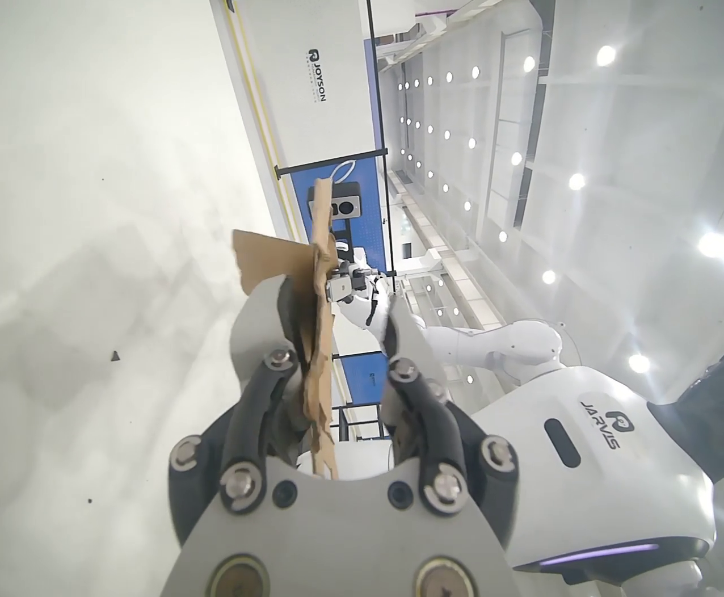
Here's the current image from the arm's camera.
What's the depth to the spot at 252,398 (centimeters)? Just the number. 7.5
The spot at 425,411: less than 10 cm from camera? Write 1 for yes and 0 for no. 1
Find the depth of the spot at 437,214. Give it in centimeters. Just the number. 731.6
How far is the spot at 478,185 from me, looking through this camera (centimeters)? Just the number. 594.6
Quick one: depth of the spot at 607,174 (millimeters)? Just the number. 3554
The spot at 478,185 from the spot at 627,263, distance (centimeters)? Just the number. 324.8
